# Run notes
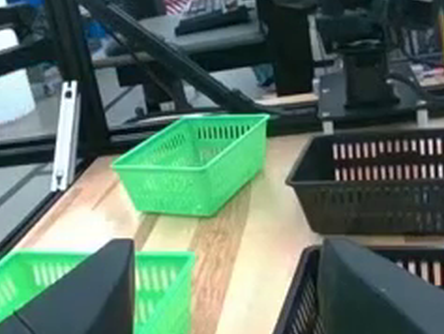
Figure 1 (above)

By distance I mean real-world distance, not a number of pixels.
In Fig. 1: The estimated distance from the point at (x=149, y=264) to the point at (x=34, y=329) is 36.1 centimetres.
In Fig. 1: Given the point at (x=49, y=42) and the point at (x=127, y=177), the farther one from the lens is the point at (x=49, y=42).
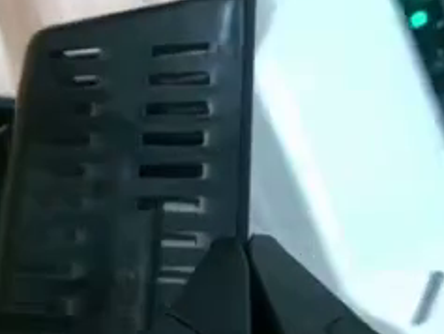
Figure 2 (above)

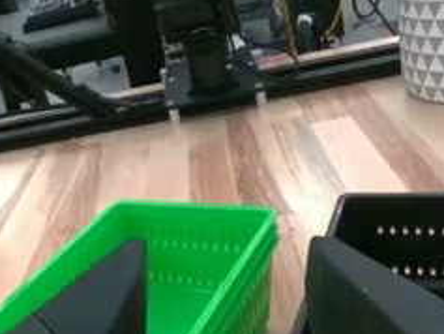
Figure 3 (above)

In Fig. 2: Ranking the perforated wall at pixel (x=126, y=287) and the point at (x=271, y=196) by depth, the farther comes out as the point at (x=271, y=196).
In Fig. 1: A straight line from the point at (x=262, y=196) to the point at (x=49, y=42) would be 41.0 centimetres long.
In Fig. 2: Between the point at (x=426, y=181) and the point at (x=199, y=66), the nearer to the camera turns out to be the point at (x=199, y=66).
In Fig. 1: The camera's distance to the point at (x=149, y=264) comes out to 42.5 centimetres.
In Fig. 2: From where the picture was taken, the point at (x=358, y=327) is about 7.2 centimetres away.
